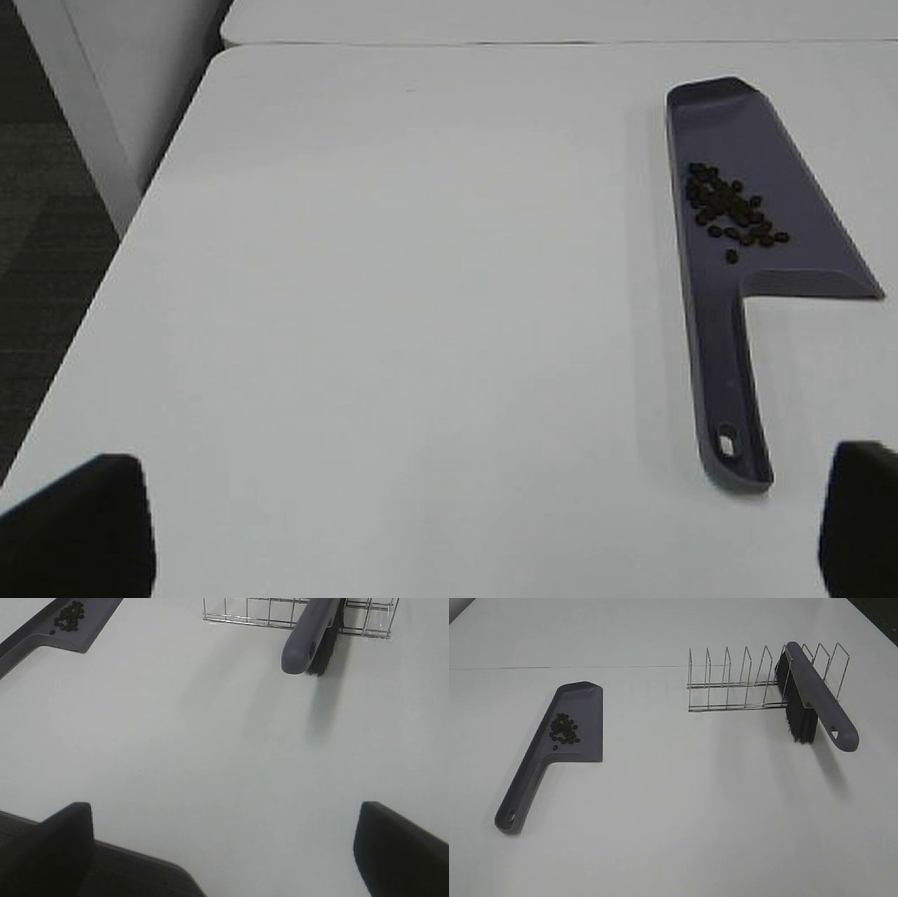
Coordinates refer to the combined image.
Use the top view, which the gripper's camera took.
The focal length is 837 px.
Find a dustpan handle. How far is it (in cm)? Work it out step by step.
Location: (735, 417)
Edge pixels: (698, 400), (754, 391)
Size in the image = sqrt((754 - 698)^2 + (400 - 391)^2) = 57 px
Physical size ≈ 2.9 cm
Depth = focal length * physical size / size in the image = 837 * 2.9 / 57 = 42.6 cm
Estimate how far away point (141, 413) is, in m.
0.433
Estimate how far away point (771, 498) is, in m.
0.393
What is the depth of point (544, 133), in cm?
57.9
